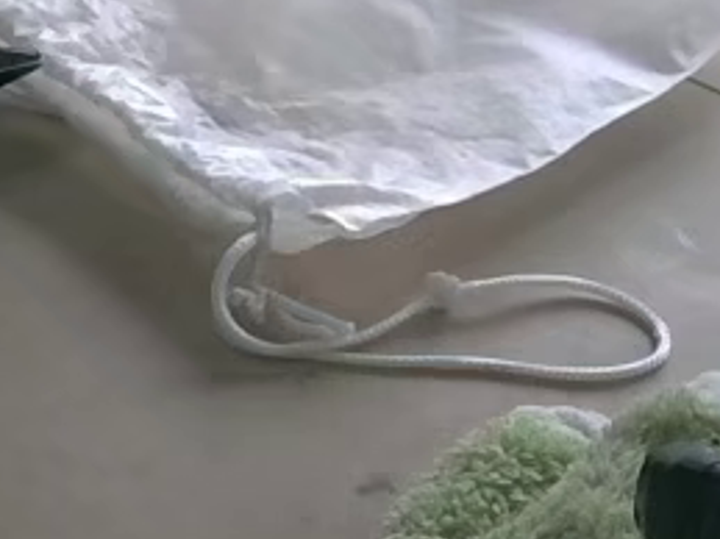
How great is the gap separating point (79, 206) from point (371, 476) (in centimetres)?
11.3

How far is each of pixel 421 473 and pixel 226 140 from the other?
11.6 centimetres

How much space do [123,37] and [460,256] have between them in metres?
0.121

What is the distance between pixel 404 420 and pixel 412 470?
0.015 m

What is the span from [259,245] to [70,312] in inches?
1.95

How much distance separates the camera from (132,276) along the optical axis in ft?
0.876

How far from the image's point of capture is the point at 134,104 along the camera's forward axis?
0.985ft

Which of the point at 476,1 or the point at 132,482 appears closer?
the point at 132,482

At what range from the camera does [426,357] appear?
10.04 inches

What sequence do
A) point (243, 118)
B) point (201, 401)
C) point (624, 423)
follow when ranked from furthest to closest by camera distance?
point (243, 118) > point (201, 401) > point (624, 423)

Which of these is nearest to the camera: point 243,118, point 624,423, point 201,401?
point 624,423

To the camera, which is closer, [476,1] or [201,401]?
[201,401]

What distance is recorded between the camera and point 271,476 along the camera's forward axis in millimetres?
223

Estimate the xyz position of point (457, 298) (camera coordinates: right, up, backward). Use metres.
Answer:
(0.022, -0.007, -0.274)

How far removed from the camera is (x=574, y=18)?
354mm

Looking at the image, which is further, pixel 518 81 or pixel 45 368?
pixel 518 81

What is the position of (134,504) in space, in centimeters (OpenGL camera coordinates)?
(-4.5, -4.7, -21.3)

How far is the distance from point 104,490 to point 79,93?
132 millimetres

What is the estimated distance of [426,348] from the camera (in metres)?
0.259

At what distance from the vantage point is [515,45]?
1.130 feet

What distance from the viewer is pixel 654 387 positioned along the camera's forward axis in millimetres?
258

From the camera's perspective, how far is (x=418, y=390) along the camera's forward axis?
24.8cm

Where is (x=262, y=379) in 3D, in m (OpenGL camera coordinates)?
(-0.022, -0.025, -0.246)
